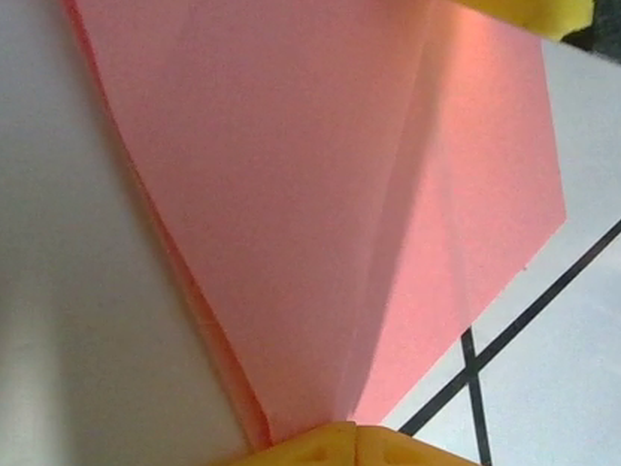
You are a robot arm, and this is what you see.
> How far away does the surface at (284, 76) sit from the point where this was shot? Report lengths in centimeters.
8.2 cm.
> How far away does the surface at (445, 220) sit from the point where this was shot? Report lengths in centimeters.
11.0 cm.
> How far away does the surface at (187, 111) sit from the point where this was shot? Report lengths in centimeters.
7.3 cm.
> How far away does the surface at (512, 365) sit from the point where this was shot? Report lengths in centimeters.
13.3 cm.
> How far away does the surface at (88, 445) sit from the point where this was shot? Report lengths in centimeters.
6.9 cm.
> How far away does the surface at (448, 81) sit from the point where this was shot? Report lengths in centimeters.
10.7 cm.
